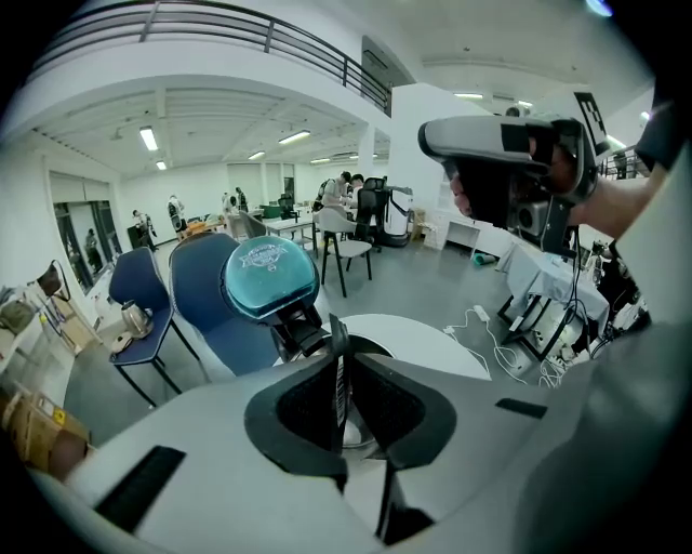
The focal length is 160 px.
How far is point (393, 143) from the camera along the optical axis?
11.410 ft

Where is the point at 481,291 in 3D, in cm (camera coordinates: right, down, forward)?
(185.9, 22.2, 188.9)

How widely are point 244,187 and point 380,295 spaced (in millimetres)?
7459

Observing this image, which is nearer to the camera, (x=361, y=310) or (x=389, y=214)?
(x=361, y=310)

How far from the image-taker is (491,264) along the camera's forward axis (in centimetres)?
264.2

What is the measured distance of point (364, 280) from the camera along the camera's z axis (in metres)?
2.107

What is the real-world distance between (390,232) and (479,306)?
2.084 m

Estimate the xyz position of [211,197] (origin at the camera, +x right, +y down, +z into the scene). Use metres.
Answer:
(-5.717, -3.294, 5.336)

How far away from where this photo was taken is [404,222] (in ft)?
10.090

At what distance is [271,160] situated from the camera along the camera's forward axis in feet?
18.442

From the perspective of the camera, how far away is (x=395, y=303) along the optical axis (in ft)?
5.667

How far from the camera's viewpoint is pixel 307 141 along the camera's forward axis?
171.25 inches

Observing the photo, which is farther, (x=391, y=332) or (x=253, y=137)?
(x=253, y=137)

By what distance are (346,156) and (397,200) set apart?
431.7 centimetres

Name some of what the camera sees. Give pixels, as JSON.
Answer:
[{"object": "lid", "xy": [270, 278]}, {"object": "tea bag", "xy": [340, 391]}]

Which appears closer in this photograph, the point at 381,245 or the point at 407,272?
the point at 407,272

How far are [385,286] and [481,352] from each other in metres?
1.252

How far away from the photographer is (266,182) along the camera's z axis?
5797 millimetres
